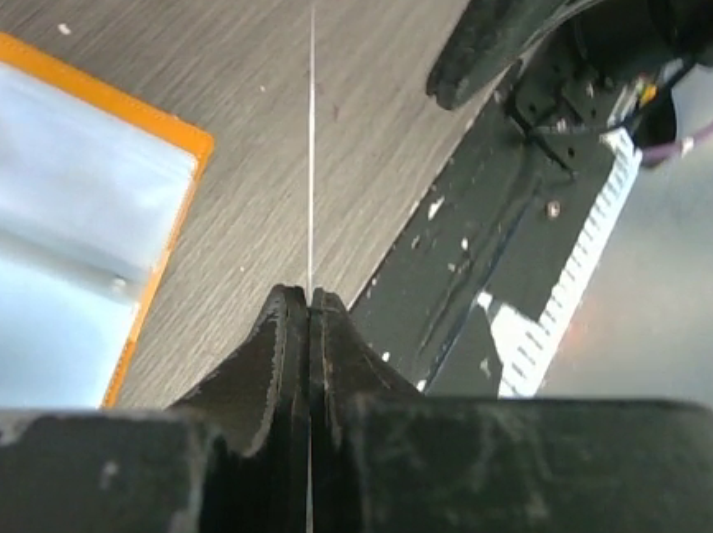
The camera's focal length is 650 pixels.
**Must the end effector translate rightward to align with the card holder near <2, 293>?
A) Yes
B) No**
B) No

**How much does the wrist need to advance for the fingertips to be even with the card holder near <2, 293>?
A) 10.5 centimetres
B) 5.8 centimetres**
B) 5.8 centimetres

